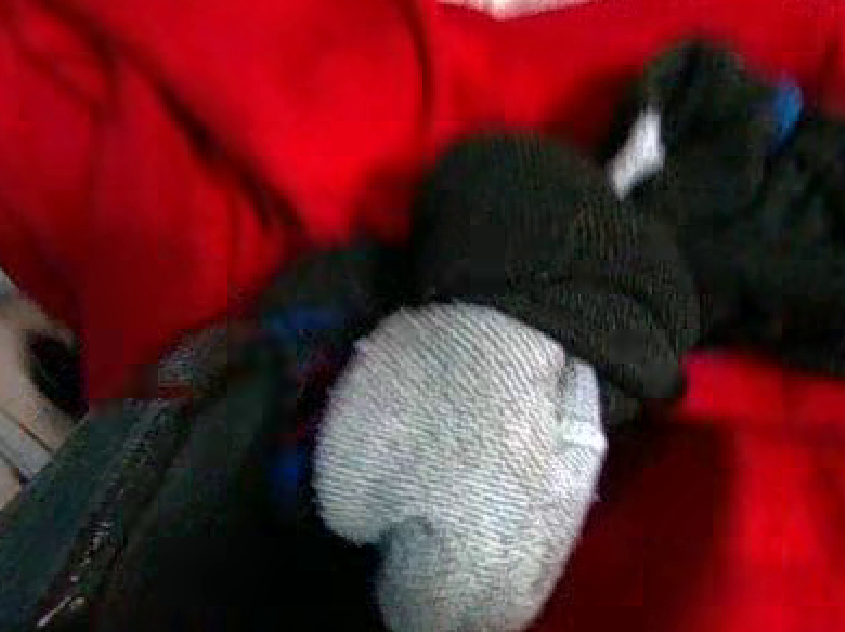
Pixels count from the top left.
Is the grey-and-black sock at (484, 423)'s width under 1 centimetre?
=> Nope
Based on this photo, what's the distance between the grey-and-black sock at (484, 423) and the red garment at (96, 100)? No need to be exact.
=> 9 centimetres
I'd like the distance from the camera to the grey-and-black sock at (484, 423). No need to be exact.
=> 8 centimetres
